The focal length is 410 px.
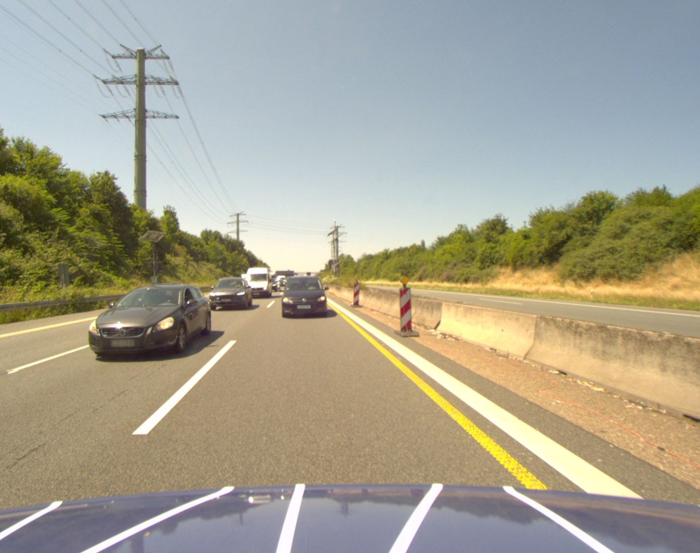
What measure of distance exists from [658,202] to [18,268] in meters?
48.9

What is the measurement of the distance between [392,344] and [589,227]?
39575 millimetres

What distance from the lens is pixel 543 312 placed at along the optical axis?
21211 millimetres

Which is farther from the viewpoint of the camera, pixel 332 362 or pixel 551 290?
pixel 551 290

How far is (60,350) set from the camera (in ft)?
30.5

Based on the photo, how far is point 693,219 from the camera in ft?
107

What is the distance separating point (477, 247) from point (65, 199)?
55.6 m

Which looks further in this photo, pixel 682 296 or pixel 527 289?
pixel 527 289

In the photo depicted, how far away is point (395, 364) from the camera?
7696 millimetres

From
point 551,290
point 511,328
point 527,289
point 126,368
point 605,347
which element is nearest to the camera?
point 605,347

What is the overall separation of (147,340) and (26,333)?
8669 mm

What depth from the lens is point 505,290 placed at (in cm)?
4350

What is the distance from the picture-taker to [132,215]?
142ft

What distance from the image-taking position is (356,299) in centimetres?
2040

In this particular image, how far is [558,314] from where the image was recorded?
65.5 feet

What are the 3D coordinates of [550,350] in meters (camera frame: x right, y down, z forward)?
(3.14, 1.19, 6.96)

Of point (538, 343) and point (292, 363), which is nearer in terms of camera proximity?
point (538, 343)

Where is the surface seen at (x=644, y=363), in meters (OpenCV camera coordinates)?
(3.36, 1.01, 5.18)

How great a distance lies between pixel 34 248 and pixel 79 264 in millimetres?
3197

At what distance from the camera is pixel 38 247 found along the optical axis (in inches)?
947

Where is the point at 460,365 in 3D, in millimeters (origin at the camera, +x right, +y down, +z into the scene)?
(1892, 1606, 7559)

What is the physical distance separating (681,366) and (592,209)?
43296mm

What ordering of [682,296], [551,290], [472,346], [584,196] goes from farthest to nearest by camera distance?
[584,196], [551,290], [682,296], [472,346]
